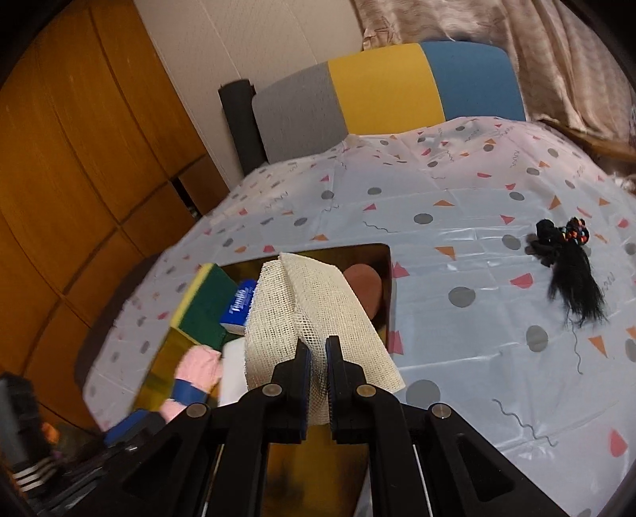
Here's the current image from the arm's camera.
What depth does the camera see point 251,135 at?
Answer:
98.6 centimeters.
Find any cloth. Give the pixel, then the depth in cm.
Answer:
456,198, 35.1 centimeters
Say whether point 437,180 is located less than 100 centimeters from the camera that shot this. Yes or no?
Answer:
Yes.
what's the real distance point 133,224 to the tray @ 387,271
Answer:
106.1 centimeters.
